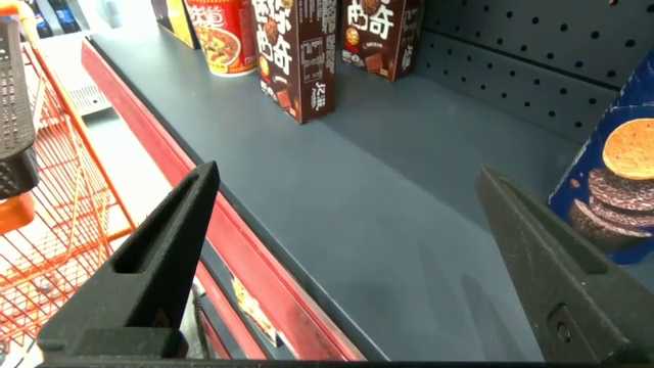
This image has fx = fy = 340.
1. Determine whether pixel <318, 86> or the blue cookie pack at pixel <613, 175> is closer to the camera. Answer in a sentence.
Measured from the camera, the closer of pixel <318, 86> and the blue cookie pack at pixel <613, 175> is the blue cookie pack at pixel <613, 175>.
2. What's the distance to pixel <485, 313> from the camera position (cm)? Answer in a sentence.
The distance between the lens and pixel <485, 313> is 21.3 cm.
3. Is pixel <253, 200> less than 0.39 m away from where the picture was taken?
yes
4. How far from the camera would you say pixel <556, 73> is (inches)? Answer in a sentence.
Pixel <556, 73> appears at a camera distance of 13.4 in.
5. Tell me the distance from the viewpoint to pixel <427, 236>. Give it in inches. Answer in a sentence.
The depth of pixel <427, 236> is 10.0 in.
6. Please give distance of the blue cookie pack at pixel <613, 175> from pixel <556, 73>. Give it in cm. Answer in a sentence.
Taking depth into account, the blue cookie pack at pixel <613, 175> and pixel <556, 73> are 17.8 cm apart.
